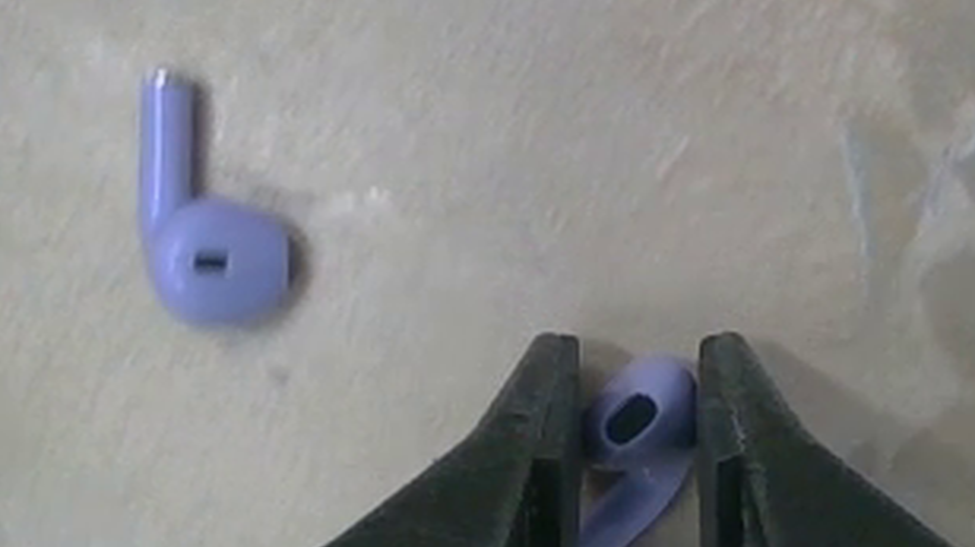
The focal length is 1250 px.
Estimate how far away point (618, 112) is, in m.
0.156
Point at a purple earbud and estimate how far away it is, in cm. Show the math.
Position in the image: (220, 257)
Edges: (140, 135), (258, 318)
Span in pixels = √((258 - 140)² + (318 - 135)²) = 218 px
Real span ≈ 2.7 cm
Distance = focal length · real span / span in pixels = 1250 · 2.7 / 218 = 15.5 cm
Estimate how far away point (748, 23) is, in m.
0.156
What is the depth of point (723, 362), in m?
0.134
